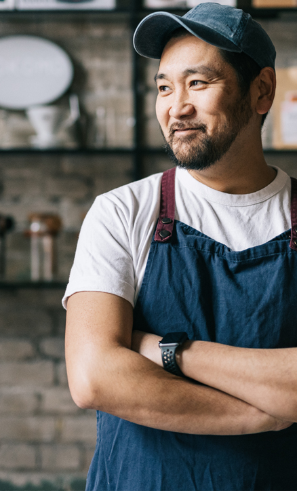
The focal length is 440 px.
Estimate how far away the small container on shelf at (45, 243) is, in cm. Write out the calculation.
Opposite edges: (45, 212), (37, 281)
Physical size ≈ 35.9 cm
Size in pixels = √((45 - 37)² + (281 - 212)²) = 69 px
Depth = focal length × physical size / size in pixels = 440 × 35.9 / 69 = 228.9 cm
